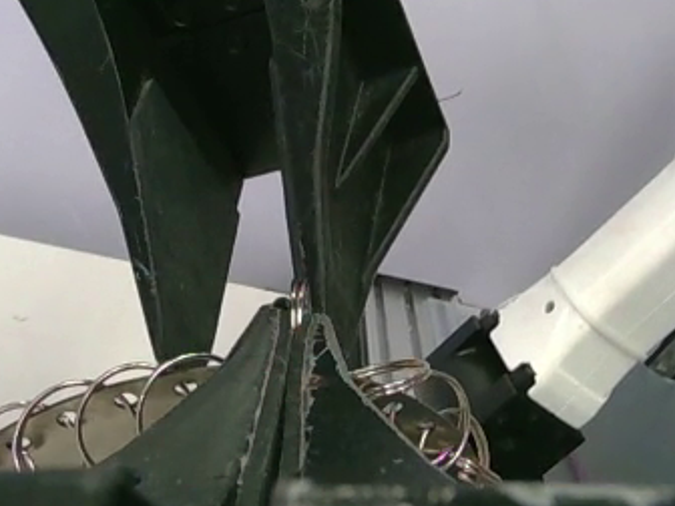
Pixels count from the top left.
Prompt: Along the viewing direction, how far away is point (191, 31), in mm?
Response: Around 205 mm.

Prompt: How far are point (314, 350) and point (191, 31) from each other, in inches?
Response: Around 5 in.

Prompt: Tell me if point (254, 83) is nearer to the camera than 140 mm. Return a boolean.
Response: False

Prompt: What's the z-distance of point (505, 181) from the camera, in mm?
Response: Around 711 mm.

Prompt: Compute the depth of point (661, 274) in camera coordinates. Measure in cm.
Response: Around 39 cm.

